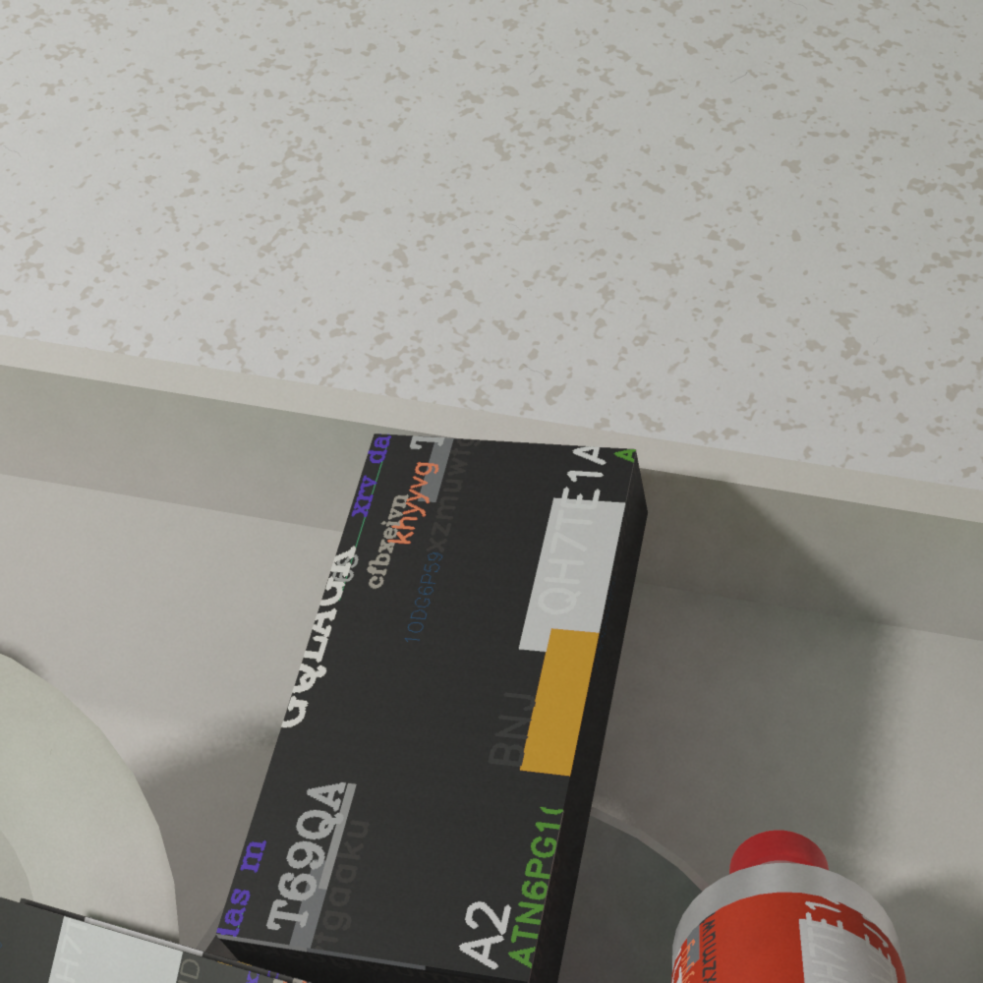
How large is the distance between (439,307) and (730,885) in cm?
33.8

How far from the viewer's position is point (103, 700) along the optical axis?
59.1 centimetres

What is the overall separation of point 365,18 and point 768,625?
1.322 feet

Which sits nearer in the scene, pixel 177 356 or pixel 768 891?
pixel 768 891

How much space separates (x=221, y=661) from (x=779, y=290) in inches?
11.64

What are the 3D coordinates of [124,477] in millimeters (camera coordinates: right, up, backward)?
(-144, 6, -635)

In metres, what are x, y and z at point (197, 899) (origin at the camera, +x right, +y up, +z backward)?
(-0.099, -0.138, -0.545)

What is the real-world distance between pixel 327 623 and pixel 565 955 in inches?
5.25

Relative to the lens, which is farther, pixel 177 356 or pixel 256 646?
pixel 177 356

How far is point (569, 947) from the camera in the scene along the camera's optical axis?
0.52 metres

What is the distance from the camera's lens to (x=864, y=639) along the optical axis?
60.4 centimetres

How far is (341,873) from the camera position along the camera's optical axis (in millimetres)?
457

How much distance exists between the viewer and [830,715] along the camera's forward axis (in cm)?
58.5

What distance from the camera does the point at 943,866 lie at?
55.1 centimetres

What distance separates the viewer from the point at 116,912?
46.8cm

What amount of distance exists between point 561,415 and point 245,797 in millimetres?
209

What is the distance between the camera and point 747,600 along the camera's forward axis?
2.014 ft

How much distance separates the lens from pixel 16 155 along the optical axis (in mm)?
768

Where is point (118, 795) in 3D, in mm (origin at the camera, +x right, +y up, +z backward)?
(-108, -88, -467)

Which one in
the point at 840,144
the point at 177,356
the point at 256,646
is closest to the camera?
the point at 256,646

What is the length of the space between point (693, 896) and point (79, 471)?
0.30m

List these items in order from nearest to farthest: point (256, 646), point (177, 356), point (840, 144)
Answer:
1. point (256, 646)
2. point (177, 356)
3. point (840, 144)

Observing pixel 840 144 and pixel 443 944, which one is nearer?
pixel 443 944
